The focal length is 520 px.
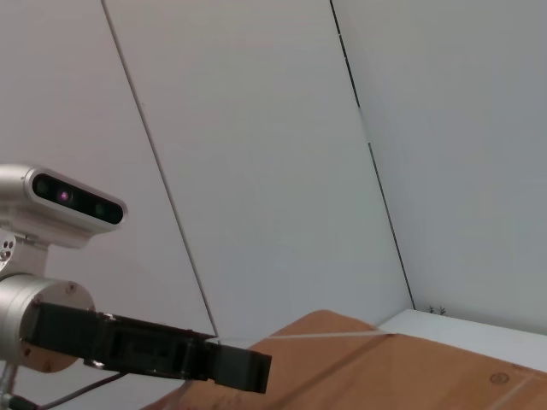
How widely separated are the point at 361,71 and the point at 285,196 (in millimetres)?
267

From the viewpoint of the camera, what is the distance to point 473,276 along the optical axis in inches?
33.25

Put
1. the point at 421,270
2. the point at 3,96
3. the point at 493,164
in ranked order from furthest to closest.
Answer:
1. the point at 421,270
2. the point at 493,164
3. the point at 3,96

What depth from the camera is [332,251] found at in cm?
87.5

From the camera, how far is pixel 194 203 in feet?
2.400

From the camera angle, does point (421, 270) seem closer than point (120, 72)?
No

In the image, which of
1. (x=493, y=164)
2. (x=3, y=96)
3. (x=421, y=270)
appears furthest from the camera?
(x=421, y=270)

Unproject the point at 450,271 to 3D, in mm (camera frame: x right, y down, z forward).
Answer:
(290, 110, 880)

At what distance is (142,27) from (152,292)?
350 millimetres

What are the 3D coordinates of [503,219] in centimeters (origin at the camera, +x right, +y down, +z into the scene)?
(33.0, 2.0, 76.7)

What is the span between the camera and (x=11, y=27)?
23.37 inches

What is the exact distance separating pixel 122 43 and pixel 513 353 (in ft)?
2.238

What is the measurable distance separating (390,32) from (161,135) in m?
0.398

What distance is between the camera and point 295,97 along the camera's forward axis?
32.69 inches

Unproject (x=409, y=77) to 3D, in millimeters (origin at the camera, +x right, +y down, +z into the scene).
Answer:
(205, -203, 819)

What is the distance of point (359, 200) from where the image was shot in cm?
91.0

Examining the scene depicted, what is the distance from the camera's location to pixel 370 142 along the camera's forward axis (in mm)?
932

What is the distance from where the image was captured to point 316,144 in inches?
33.66

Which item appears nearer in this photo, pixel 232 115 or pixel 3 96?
pixel 3 96

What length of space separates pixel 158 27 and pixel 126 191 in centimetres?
22.4

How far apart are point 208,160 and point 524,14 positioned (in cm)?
45.1

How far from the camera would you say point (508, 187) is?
2.445 feet
